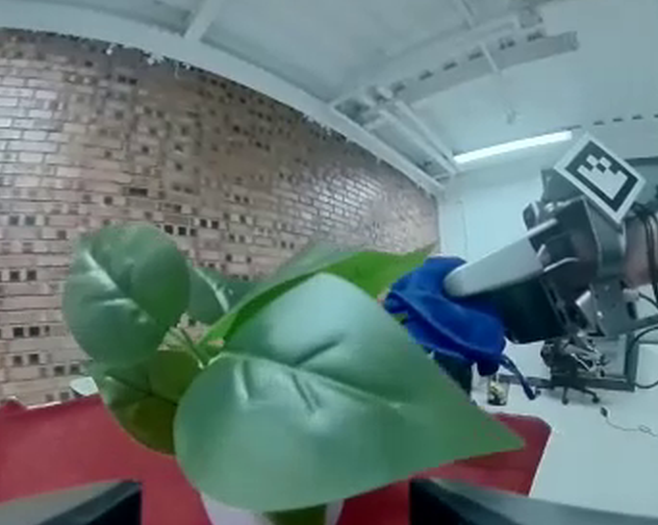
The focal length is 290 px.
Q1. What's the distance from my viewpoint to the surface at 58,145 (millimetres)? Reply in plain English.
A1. The depth of the surface at 58,145 is 1276 millimetres.

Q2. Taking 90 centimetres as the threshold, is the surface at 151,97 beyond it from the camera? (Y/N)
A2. Y

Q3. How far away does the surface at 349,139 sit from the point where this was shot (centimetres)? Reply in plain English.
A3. The camera is separated from the surface at 349,139 by 337.3 centimetres.

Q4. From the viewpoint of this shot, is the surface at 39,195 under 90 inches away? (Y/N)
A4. Y

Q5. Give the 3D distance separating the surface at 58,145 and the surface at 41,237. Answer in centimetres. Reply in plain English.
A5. The vector from the surface at 58,145 to the surface at 41,237 has a length of 56.5 centimetres.

